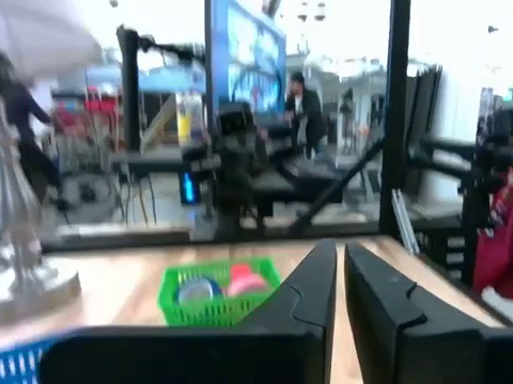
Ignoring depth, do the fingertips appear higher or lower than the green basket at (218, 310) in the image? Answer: higher
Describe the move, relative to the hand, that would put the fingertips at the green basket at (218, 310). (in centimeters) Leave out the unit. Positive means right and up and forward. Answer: -12.6, -23.3, 26.4
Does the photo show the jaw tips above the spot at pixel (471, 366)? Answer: yes
